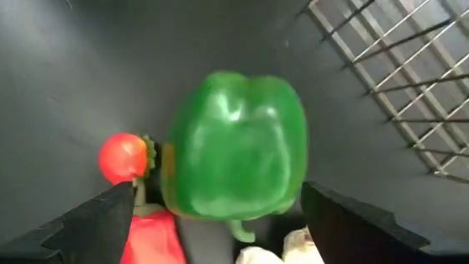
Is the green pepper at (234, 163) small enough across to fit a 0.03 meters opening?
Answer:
No.
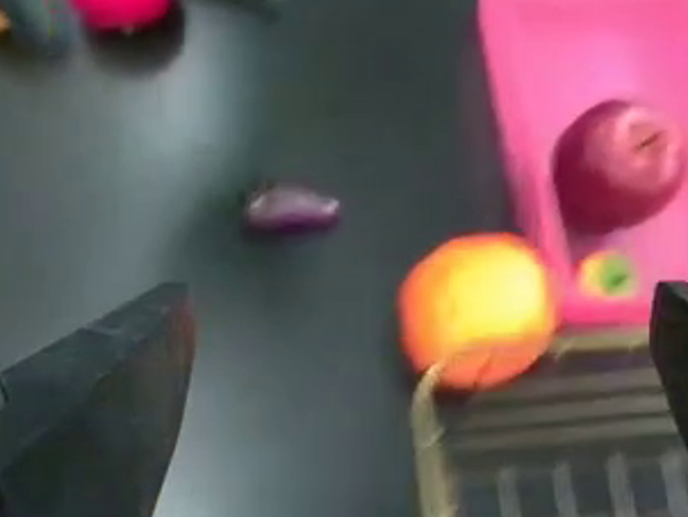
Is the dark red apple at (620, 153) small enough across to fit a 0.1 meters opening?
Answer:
Yes.
